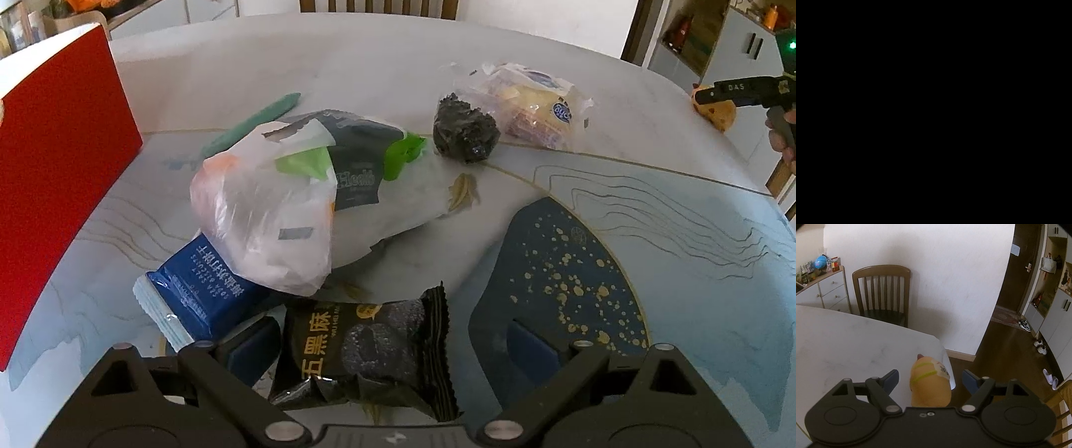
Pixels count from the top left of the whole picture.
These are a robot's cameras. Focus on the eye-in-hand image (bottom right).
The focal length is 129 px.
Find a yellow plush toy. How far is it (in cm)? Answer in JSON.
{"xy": [930, 384], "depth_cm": 12.5}
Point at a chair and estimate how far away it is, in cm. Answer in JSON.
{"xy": [882, 293], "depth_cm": 87.5}
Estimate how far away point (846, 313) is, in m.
0.29
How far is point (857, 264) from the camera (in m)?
0.77
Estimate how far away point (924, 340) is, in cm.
24.4
